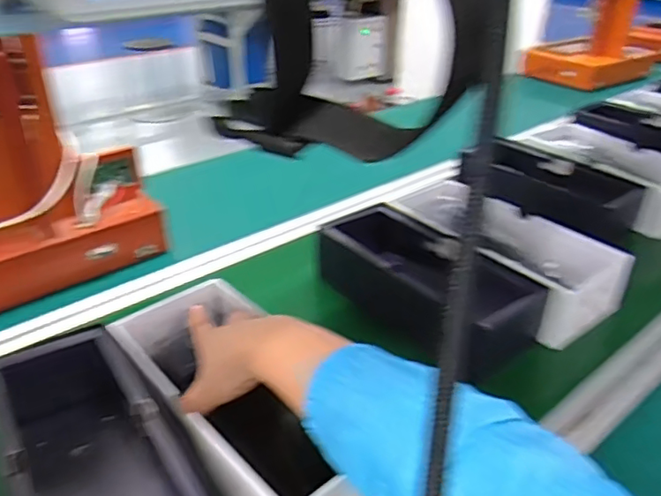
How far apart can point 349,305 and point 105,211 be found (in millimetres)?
327

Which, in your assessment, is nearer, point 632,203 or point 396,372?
point 396,372

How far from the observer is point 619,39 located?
4.725 ft

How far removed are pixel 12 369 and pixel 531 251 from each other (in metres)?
0.575

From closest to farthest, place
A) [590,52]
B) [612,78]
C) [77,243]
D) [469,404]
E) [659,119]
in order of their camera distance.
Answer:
[469,404] → [77,243] → [659,119] → [612,78] → [590,52]

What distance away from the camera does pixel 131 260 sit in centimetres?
72.3

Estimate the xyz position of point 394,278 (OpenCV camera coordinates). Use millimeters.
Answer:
(68, 33, 611)

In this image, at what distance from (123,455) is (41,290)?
29.1 cm

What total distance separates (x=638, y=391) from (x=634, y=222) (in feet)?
1.203

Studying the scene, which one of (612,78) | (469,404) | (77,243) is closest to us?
(469,404)

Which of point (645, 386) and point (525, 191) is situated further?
point (525, 191)

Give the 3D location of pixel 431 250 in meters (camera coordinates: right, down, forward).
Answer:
(0.120, 0.003, 0.679)

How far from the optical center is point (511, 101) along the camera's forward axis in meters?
1.400

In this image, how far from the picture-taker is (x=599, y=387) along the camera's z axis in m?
0.598

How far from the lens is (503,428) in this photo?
29.1 cm

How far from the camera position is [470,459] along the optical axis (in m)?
0.271

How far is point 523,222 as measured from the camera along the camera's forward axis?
71.7cm

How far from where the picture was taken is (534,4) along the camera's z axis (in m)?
2.467

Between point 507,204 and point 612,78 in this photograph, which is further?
point 612,78

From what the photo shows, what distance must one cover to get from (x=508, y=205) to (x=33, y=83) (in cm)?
58.4

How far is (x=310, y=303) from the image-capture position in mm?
735

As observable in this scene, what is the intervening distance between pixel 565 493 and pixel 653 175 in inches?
32.21

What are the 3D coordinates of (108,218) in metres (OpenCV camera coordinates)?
(-0.279, -0.037, 0.709)
